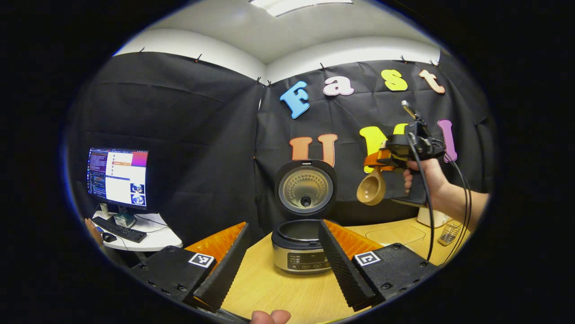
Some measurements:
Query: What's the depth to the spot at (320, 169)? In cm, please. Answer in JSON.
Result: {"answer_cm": 46.1}
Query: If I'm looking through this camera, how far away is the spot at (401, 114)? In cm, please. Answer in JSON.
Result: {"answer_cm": 58.5}
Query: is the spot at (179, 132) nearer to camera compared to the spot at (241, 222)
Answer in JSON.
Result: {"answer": true}
